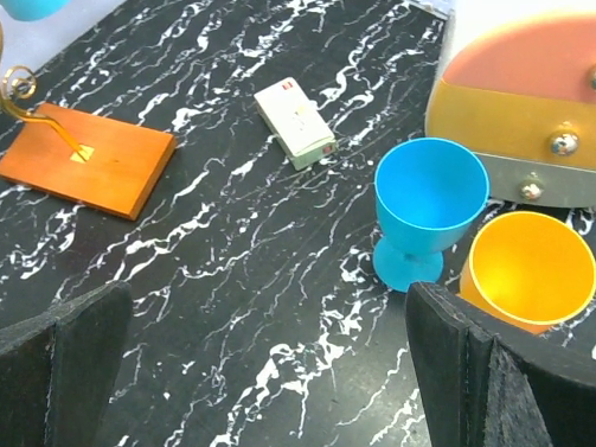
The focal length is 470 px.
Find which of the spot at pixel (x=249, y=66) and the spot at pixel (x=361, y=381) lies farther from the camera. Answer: spot at pixel (x=249, y=66)
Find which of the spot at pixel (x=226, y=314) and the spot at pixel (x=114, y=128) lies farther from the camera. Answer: spot at pixel (x=114, y=128)
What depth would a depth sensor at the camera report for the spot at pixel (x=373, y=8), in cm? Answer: 68.5
